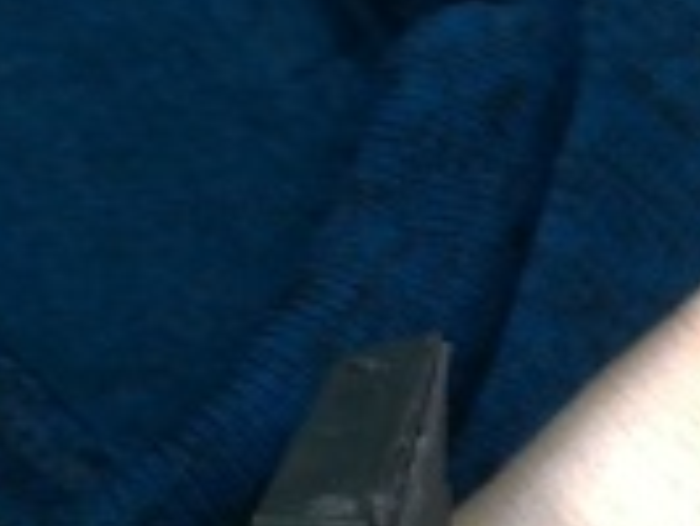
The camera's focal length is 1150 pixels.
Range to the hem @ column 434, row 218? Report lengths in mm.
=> The depth is 134 mm.
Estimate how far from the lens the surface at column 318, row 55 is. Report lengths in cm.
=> I'd say 16.3 cm.
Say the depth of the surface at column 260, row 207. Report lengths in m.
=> Around 0.150 m.
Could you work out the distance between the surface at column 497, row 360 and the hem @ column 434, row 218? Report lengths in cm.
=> Looks like 1.8 cm.
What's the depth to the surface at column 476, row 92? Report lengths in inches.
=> Roughly 5.8 in from the viewpoint.
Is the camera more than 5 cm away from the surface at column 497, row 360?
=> Yes.
